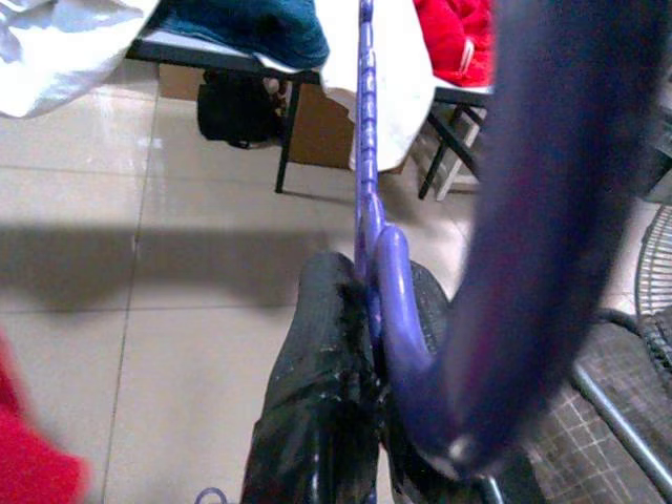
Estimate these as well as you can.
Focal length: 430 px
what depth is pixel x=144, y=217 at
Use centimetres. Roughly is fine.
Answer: About 117 cm.
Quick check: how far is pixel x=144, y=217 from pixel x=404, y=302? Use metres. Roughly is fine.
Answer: About 1.23 m.
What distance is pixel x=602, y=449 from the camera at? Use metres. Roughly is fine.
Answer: About 0.55 m.
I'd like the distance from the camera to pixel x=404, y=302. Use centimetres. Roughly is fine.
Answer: About 7 cm.
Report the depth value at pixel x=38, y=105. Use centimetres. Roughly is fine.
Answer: About 39 cm.
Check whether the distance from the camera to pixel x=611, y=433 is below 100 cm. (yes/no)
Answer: Yes.
